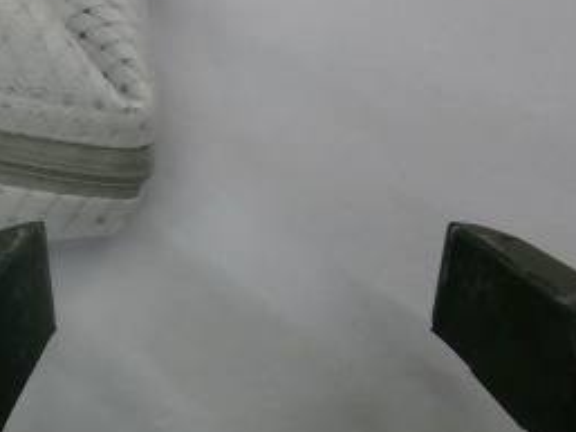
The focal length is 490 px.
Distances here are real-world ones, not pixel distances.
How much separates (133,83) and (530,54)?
131 mm

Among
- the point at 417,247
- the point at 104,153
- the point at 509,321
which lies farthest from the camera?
the point at 417,247

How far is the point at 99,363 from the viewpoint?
0.113 m

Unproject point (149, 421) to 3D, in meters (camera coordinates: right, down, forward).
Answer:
(-0.032, 0.048, 0.108)

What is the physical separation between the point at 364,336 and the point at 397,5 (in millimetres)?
121

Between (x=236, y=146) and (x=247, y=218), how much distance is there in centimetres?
2.5

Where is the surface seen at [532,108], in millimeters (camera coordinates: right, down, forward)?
(73, -33, 162)

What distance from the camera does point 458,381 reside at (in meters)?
0.118

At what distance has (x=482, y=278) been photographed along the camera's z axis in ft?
0.292

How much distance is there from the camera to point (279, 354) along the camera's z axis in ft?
0.388

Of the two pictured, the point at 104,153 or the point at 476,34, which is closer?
the point at 104,153

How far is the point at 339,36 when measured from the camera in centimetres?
17.2

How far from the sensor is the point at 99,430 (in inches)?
4.17

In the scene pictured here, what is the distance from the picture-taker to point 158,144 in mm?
146

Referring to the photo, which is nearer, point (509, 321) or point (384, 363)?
point (509, 321)

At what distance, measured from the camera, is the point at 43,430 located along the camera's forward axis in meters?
0.105

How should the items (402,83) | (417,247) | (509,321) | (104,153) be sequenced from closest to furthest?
(509,321)
(104,153)
(417,247)
(402,83)

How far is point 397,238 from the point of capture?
0.136 metres

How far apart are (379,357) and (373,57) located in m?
0.100

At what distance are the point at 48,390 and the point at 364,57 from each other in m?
0.139

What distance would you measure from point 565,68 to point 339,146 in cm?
8.0

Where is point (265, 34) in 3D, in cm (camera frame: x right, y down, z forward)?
(-0.8, -6.3, 17.1)

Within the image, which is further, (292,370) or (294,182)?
(294,182)
